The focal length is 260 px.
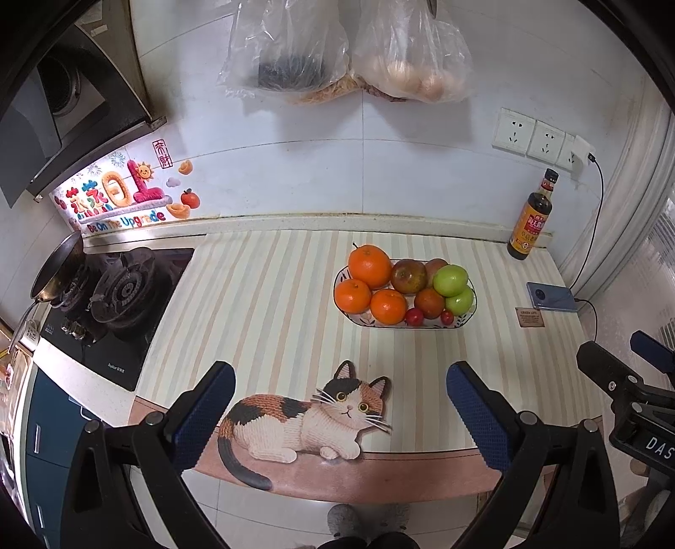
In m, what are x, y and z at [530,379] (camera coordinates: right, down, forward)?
(0.361, 0.175, 0.372)

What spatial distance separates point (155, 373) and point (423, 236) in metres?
0.684

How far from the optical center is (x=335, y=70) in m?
0.291

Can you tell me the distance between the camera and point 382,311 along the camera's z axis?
1.400 feet

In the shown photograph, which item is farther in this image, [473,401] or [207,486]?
[207,486]

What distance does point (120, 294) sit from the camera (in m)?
0.512

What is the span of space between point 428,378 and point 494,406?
35.6 centimetres

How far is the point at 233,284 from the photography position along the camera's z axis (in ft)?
1.777

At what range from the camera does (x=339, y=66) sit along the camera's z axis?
0.941 feet

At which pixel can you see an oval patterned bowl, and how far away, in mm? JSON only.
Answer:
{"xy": [471, 311], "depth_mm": 443}

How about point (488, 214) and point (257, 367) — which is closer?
point (257, 367)

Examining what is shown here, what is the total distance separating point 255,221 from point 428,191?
0.426 meters

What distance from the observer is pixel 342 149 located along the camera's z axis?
0.468m

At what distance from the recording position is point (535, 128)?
33.8cm

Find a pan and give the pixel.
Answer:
[58,269]

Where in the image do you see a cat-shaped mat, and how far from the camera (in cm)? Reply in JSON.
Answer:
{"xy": [303, 416], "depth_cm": 37.2}

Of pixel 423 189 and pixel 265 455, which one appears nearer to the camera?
pixel 265 455

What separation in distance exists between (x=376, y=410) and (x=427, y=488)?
0.159 metres

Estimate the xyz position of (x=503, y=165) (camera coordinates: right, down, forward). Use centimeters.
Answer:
(35.4, -26.3, 43.6)

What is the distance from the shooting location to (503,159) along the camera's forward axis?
0.424 m
